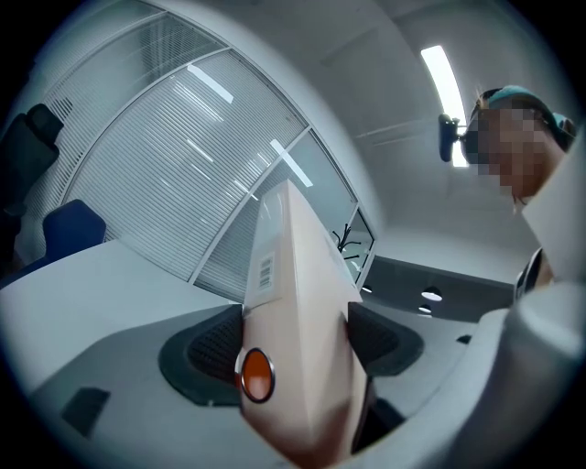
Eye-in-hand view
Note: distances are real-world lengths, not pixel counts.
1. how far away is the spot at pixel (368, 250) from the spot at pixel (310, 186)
158 cm
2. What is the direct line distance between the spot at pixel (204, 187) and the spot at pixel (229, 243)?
40 cm
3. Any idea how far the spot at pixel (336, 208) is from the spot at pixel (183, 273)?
148 cm
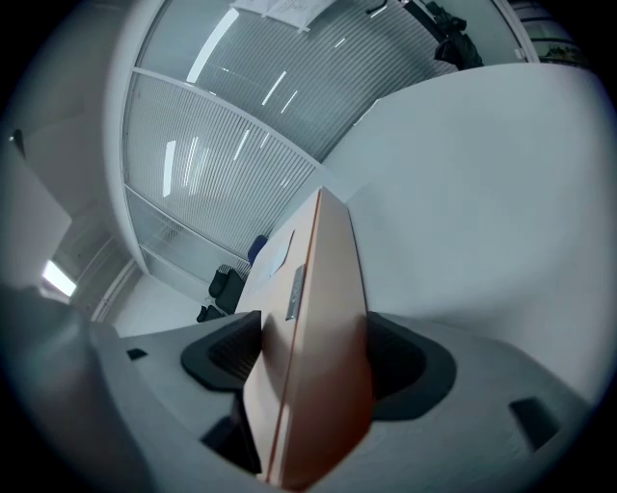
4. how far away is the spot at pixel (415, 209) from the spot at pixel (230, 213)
113 cm
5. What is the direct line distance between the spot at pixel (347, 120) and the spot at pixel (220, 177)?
83 cm
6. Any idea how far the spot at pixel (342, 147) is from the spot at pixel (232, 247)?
117 cm
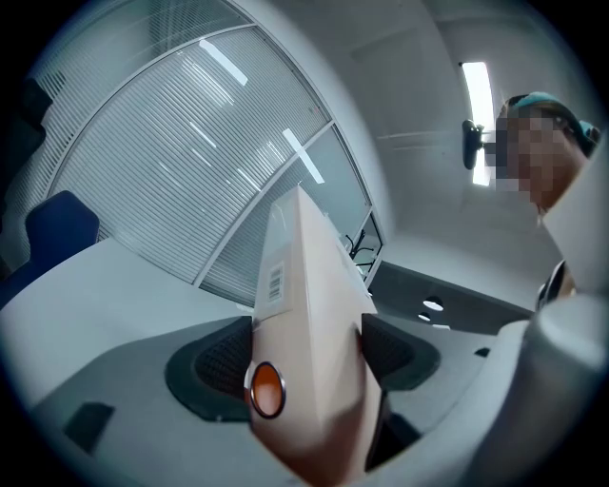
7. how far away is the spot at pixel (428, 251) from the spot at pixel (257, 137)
263 cm
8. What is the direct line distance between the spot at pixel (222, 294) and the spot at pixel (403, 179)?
305 cm
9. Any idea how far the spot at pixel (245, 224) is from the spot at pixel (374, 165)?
164 cm
